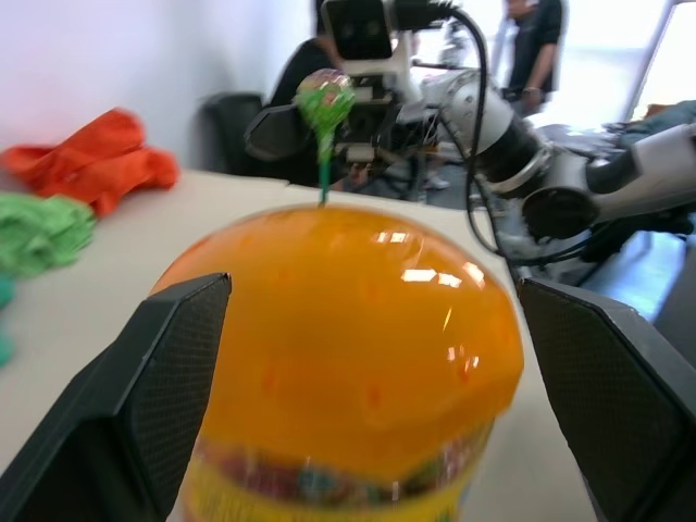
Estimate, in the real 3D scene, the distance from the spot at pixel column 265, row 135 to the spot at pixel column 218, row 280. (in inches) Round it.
7
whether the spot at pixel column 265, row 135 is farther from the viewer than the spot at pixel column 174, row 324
Yes
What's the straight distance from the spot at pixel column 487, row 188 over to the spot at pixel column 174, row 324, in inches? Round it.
15
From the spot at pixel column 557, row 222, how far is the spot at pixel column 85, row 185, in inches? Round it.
23
